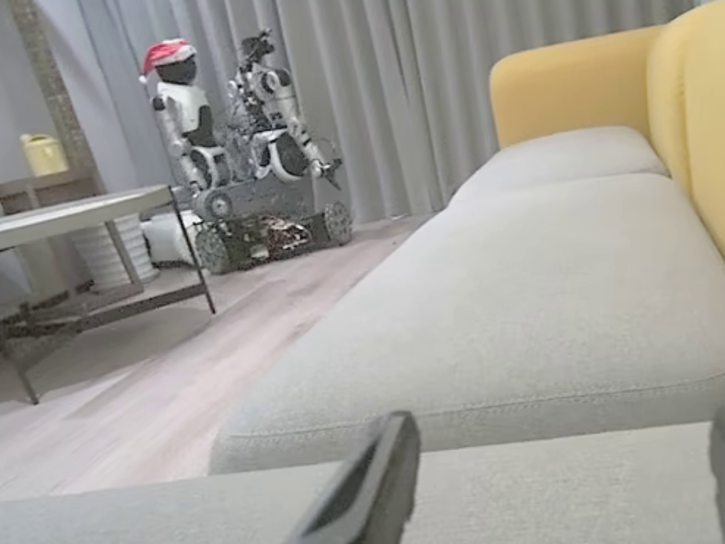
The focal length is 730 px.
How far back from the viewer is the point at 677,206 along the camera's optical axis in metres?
1.19

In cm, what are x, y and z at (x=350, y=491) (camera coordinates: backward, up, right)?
(-9.6, -2.9, -0.2)

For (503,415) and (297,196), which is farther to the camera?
(297,196)

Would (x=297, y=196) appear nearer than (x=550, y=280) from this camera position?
No

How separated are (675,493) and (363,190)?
382.8 centimetres

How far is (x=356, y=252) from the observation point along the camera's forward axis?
3382 mm

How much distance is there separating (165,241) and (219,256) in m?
0.37

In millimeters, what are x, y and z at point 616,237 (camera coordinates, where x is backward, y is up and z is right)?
(-974, 54, 347)

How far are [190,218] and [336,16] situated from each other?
1248 mm

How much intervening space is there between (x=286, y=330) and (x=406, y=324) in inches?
63.09

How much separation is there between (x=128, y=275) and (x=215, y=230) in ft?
1.37

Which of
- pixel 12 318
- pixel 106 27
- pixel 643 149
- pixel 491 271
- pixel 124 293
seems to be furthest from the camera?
pixel 106 27

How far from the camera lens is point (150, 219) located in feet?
12.47

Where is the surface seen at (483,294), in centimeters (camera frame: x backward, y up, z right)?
(-83.7, -2.4, 13.6)

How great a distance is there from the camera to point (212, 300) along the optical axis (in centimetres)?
281.8

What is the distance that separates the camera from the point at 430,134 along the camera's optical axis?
393.9 cm

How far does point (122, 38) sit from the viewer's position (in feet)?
14.20

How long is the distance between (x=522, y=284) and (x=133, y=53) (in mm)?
3900

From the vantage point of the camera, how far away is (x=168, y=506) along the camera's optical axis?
1.696 ft

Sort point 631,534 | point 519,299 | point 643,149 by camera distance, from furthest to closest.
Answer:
point 643,149 > point 519,299 > point 631,534

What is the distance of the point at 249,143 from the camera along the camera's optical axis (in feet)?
12.43

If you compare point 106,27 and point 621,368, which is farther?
point 106,27

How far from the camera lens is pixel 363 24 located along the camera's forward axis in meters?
3.91
